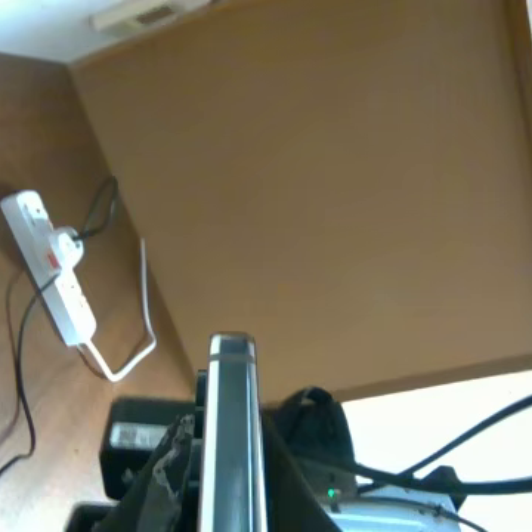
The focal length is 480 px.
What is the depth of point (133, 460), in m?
0.178
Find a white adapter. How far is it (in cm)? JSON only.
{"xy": [50, 249], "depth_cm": 57.0}
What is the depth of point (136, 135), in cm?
93.7
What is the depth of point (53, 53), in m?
0.802
